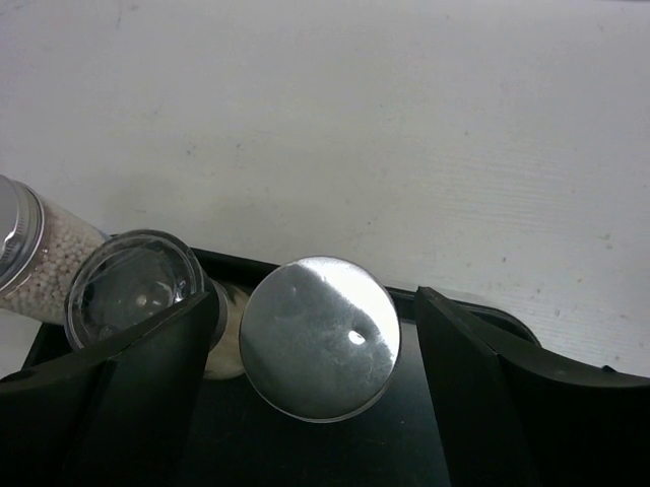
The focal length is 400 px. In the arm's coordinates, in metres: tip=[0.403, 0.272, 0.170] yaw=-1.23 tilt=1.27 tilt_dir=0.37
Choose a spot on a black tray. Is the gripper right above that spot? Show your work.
Black tray: pixel (240, 441)
Where the gripper would land: (313, 298)
Error right in the picture: about -0.070 m
Error up in the picture: about -0.057 m
Picture right, in the arm's axes = (cos(yaw), sin(yaw)) = (cos(-1.23), sin(-1.23)) = (0.334, -0.942)
Picture up, in the arm's axes = (-sin(yaw), cos(yaw)) = (0.942, 0.334)
Move = error right * picture right + error up * picture up = -0.070 * (0.334, -0.942) + (-0.057) * (0.942, 0.334) = (-0.077, 0.047) m
Target = tip + move = (0.403, 0.272) + (-0.077, 0.047) = (0.326, 0.319) m
Distance to move = sqrt((-0.077)^2 + 0.047^2) = 0.090 m
Lined up (within 0.02 m)? 0.090 >= 0.02, so no
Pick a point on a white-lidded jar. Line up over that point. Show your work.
White-lidded jar: pixel (46, 244)
Where the gripper would land: (313, 298)
Error right in the picture: about -0.121 m
Error up in the picture: about 0.031 m
Picture right, in the arm's axes = (cos(yaw), sin(yaw)) = (cos(-1.23), sin(-1.23)) = (0.334, -0.942)
Picture up, in the arm's axes = (-sin(yaw), cos(yaw)) = (0.942, 0.334)
Move = error right * picture right + error up * picture up = -0.121 * (0.334, -0.942) + 0.031 * (0.942, 0.334) = (-0.011, 0.124) m
Target = tip + move = (0.403, 0.272) + (-0.011, 0.124) = (0.392, 0.396) m
Distance to move = sqrt((-0.011)^2 + 0.124^2) = 0.124 m
Lined up already (within 0.02 m)? 0.124 >= 0.02, so no
